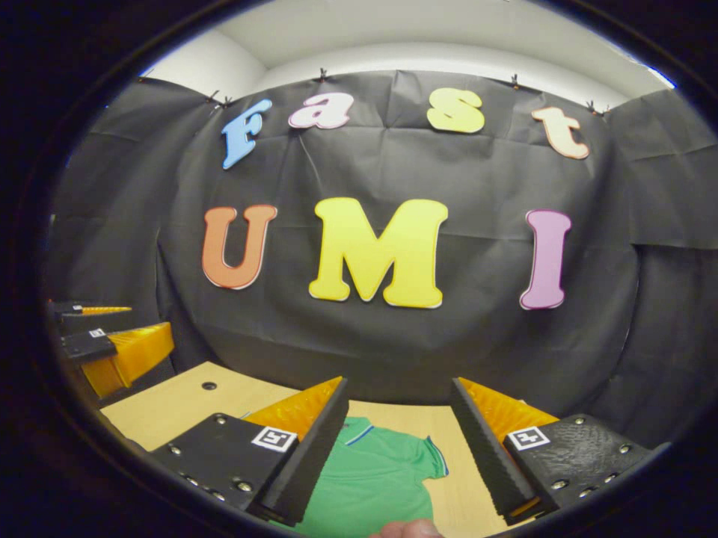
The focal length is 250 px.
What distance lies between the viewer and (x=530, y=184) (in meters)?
0.524

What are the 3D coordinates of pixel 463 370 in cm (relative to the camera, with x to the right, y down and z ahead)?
(27.4, 31.6, 54.5)

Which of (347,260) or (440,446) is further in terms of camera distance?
(347,260)

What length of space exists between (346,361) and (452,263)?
40.7cm

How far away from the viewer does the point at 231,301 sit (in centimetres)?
67.7

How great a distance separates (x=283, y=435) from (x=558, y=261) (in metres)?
0.699

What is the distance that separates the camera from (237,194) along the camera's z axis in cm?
70.3

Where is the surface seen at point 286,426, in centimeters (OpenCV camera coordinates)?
(-3.6, 7.8, 8.0)

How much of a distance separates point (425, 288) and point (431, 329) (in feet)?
0.387

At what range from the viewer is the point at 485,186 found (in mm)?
558

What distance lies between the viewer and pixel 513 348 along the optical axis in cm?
51.1

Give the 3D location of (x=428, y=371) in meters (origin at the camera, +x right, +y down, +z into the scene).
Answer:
(0.179, 0.314, 0.564)

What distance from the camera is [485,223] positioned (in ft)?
1.794

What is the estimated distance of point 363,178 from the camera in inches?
24.90

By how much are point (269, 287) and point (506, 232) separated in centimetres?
67.5

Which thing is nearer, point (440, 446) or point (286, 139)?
point (440, 446)

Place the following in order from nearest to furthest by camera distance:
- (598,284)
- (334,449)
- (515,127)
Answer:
(334,449) → (598,284) → (515,127)

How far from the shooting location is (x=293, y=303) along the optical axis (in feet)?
2.104

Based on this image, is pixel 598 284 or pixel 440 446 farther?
pixel 598 284

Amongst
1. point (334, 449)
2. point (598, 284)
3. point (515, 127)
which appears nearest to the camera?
point (334, 449)

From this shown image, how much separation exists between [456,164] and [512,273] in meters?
0.386

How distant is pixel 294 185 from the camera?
67.3cm

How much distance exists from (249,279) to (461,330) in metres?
0.620
